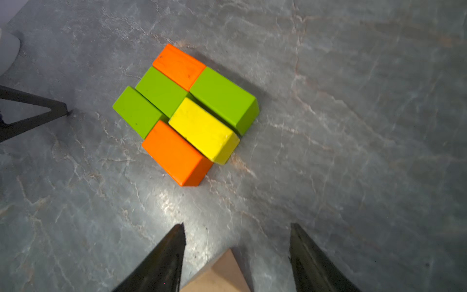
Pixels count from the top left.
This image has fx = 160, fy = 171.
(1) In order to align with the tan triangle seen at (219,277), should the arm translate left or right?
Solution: left
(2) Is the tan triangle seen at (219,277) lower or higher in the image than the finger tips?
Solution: lower
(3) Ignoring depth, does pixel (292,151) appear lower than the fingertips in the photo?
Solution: no
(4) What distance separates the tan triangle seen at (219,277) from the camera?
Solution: 0.108 meters
